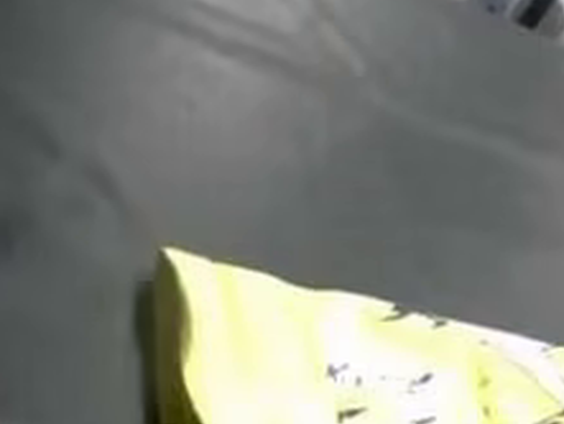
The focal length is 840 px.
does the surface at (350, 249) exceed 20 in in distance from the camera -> No
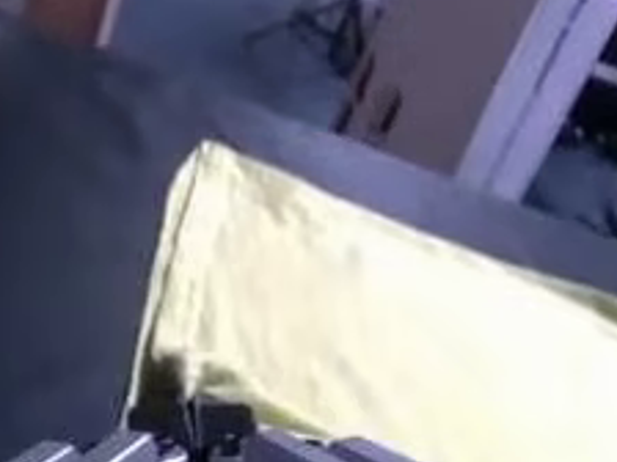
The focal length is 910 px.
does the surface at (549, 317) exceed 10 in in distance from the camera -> Yes
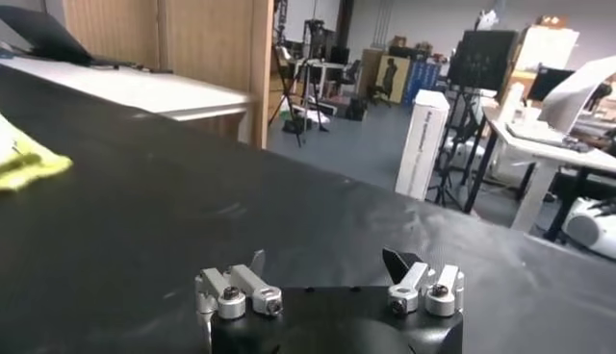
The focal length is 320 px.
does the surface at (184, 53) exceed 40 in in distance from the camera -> Yes
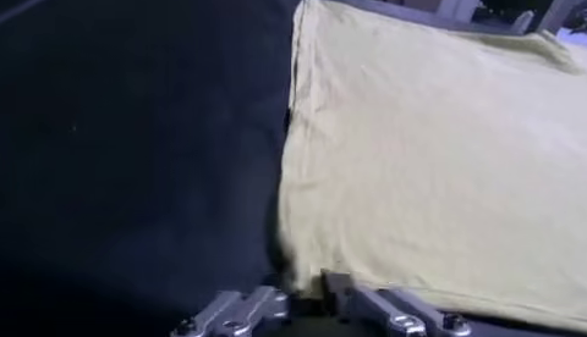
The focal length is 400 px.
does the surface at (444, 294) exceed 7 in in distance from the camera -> Yes
